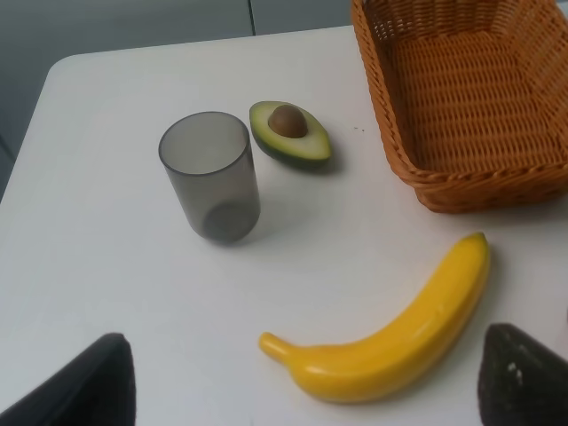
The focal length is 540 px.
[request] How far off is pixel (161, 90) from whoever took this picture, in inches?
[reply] 24.1 in.
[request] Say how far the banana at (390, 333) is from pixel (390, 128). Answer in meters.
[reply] 0.170 m.
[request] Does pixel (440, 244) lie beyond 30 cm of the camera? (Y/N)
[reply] Y.
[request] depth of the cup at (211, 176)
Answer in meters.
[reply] 0.392 m.
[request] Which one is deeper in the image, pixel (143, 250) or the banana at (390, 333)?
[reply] Pixel (143, 250).
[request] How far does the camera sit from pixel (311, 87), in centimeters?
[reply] 59.3 cm.
